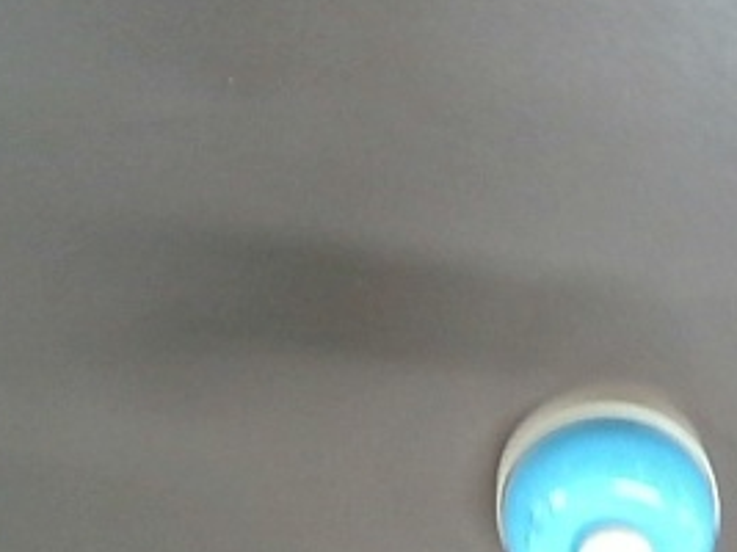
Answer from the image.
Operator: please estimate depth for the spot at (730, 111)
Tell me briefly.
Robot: Depth: 27.6 cm.
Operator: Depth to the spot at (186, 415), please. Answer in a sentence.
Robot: It's about 32.3 cm away.
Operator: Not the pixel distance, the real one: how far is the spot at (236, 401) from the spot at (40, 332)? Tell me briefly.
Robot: Just about 6.0 cm.
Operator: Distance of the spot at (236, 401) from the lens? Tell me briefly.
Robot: 32.0 cm, roughly.
